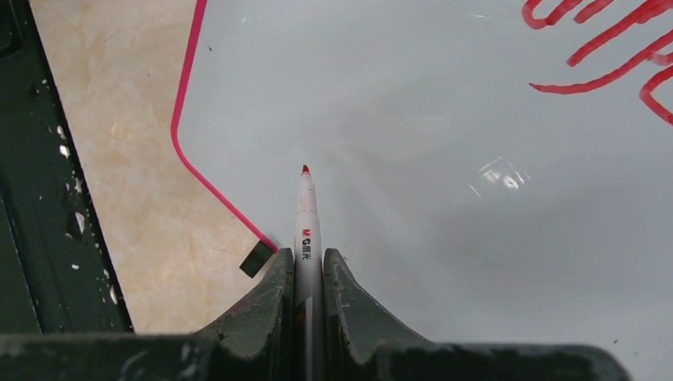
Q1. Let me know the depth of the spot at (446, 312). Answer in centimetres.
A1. Depth: 22.7 centimetres.

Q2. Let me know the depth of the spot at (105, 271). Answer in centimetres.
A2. Depth: 31.4 centimetres.

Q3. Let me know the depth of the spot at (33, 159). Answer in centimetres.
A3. Depth: 32.5 centimetres.

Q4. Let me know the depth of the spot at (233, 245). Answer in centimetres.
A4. Depth: 31.4 centimetres.

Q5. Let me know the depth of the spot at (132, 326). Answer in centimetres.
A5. Depth: 31.0 centimetres.

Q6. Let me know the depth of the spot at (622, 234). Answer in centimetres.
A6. Depth: 16.2 centimetres.

